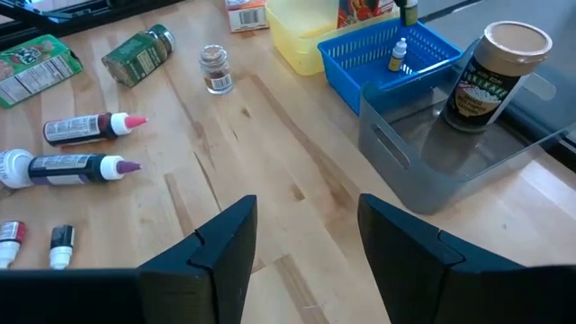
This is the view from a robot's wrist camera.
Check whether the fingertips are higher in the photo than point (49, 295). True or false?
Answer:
True
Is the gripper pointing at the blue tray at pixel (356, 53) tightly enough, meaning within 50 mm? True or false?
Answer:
False
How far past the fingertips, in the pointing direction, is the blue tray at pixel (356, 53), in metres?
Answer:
About 0.351 m
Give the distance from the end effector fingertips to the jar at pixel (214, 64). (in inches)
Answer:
About 13.1 in
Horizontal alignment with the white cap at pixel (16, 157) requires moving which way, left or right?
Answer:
Left
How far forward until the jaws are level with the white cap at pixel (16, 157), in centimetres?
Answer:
About 20.9 cm
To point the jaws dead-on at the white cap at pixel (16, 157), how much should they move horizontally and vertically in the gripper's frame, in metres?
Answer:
Left by 0.313 m, down by 0.056 m
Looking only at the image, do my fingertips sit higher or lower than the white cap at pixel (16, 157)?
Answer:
Lower
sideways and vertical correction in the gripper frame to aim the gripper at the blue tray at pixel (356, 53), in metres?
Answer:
Right by 0.091 m, up by 0.052 m
